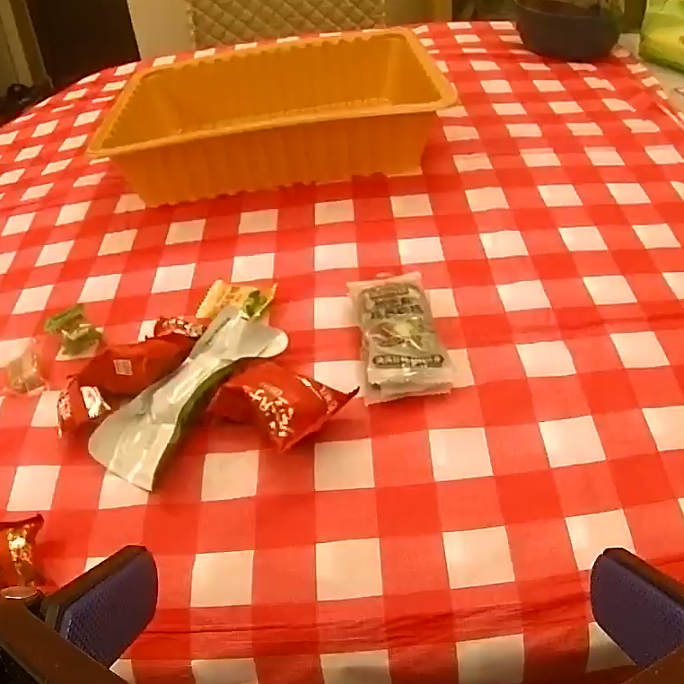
If the green-white packet near (133, 445) were nudged toward the picture's centre line, which way would it travel, left or right?
=> Right
Swinging the camera left or right: which one points it more away from the yellow plastic tray near (232, 92)?
=> Right
For a person facing the camera, which one is on their left, the red snack packet near (267, 397) or the green-white packet near (133, 445)?
=> The red snack packet
